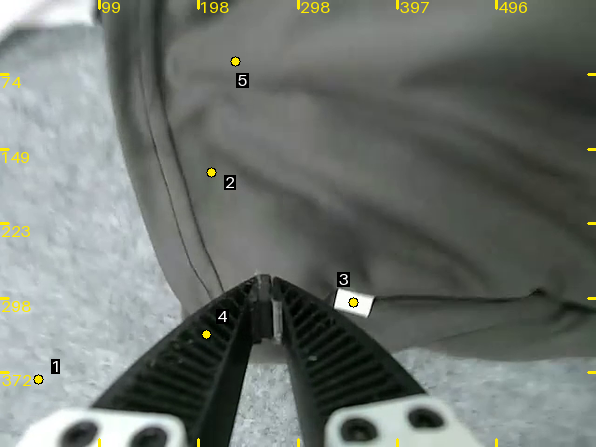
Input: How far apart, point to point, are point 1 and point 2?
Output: ~12.5 centimeters
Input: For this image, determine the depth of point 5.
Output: ~15.1 centimeters
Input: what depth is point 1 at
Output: ~18.9 centimeters
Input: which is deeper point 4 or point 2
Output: Point 2
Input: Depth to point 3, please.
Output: ~15.9 centimeters
